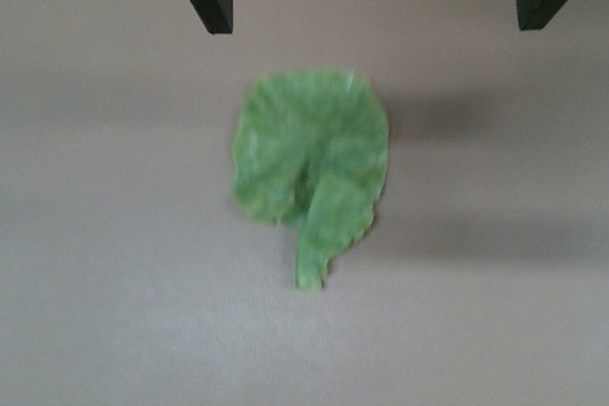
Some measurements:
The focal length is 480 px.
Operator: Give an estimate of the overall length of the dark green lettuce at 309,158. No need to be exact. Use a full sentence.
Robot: Lengthwise, the dark green lettuce at 309,158 comes in at around 140 mm.
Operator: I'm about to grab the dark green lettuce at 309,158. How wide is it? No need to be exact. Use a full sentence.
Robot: Edge to edge, the dark green lettuce at 309,158 spans 94 mm.
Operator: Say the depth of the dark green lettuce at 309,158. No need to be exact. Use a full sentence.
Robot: Along the camera's viewing axis, the dark green lettuce at 309,158 is 304 mm out.
